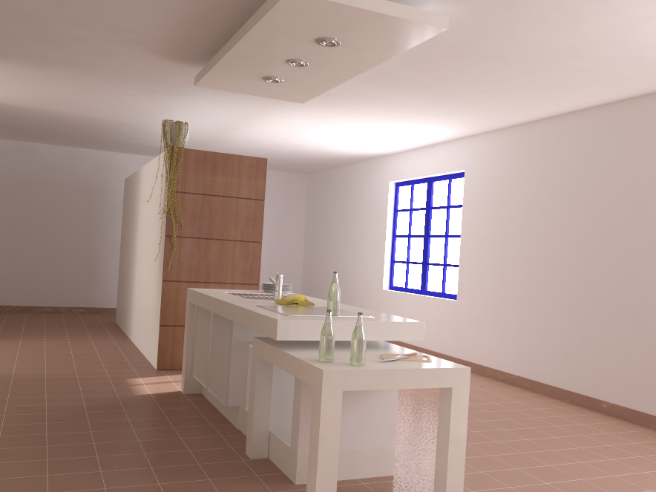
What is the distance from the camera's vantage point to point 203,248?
6035 millimetres

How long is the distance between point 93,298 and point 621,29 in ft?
28.0

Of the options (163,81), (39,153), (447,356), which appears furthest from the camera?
(39,153)

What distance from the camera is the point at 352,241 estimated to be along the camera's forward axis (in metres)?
9.66

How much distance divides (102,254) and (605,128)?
7.57 meters

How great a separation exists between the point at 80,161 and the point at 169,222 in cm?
485

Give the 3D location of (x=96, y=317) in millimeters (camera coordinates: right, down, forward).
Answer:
(-3352, 1045, 9621)

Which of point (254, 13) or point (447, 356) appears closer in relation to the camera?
point (254, 13)

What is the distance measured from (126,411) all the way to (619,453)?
3.17 metres

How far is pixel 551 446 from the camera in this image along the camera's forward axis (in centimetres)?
412

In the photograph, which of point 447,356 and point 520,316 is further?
point 447,356

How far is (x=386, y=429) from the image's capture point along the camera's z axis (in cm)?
338

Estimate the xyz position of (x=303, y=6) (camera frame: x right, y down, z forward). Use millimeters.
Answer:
(-120, -1202, 3318)

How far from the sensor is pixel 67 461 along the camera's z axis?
3.33 m

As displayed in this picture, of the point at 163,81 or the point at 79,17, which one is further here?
the point at 163,81

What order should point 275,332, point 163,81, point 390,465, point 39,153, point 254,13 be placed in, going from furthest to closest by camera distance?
point 39,153, point 163,81, point 254,13, point 390,465, point 275,332

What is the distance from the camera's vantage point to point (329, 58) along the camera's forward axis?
4159 millimetres

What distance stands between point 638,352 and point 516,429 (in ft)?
3.98

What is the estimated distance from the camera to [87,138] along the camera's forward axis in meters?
9.03

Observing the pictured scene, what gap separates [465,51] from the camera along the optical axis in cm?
427

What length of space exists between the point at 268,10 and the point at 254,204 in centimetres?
294

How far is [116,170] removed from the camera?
10241mm

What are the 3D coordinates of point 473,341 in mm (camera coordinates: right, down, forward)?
(1518, 996, 6805)
